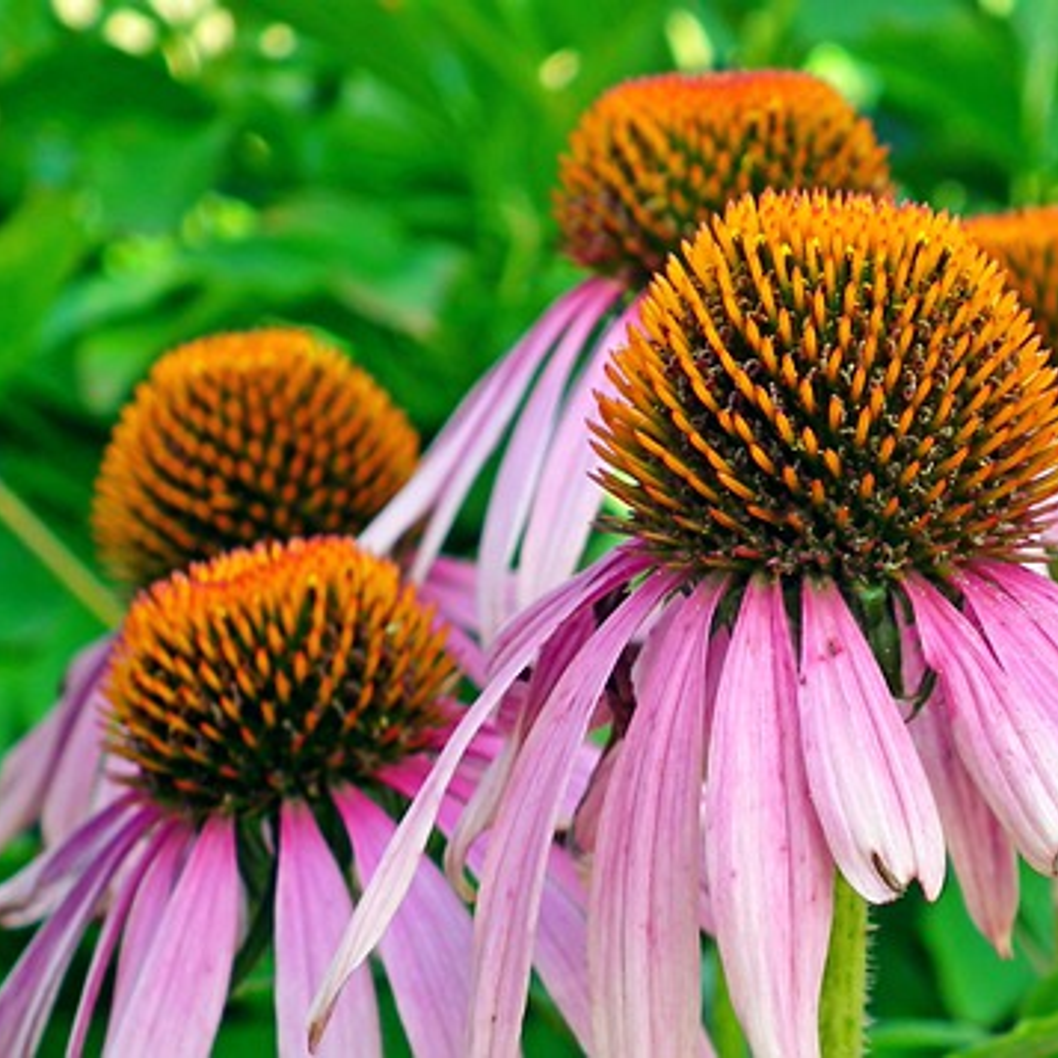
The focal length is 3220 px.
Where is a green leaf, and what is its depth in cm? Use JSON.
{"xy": [1, 303], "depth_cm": 37.5}
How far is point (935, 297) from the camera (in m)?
0.256
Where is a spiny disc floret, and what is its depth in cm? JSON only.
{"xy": [834, 401], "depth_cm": 25.1}
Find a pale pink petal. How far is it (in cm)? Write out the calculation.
Pixel: (451, 757)
Opposite edges: (315, 1029), (617, 549)
Span in the image = sqrt((617 - 315)**2 + (1029 - 549)**2) = 567 px
Physical span ~ 4.3 cm
Distance = focal length * physical span / span in the image = 3220 * 4.3 / 567 = 24.4 cm
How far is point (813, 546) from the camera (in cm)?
25.2
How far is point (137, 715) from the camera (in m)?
0.282
